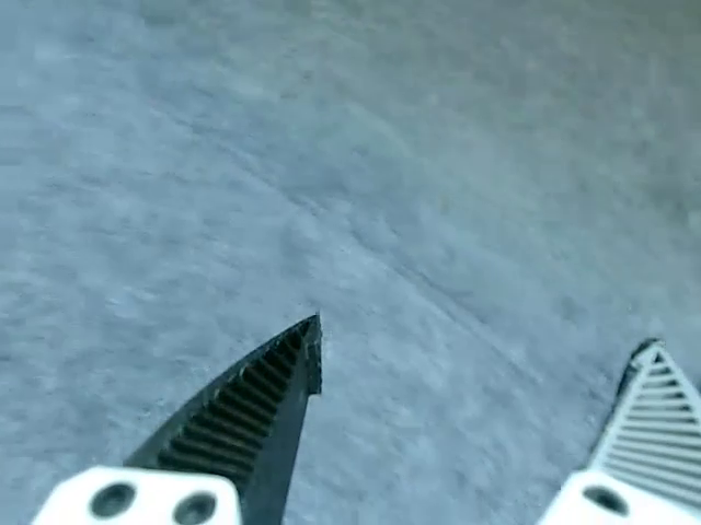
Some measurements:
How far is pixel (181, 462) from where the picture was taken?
Measured from the camera, pixel (181, 462) is 8.2 cm away.
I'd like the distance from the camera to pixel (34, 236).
In this image, the depth of pixel (34, 236) is roughly 22.7 cm.
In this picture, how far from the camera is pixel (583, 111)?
Measured from the camera, pixel (583, 111) is 24.2 cm away.
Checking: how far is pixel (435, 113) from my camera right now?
Pixel (435, 113) is at a depth of 24.2 cm.
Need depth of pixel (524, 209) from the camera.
Seen from the camera, pixel (524, 209) lies at a depth of 23.0 cm.
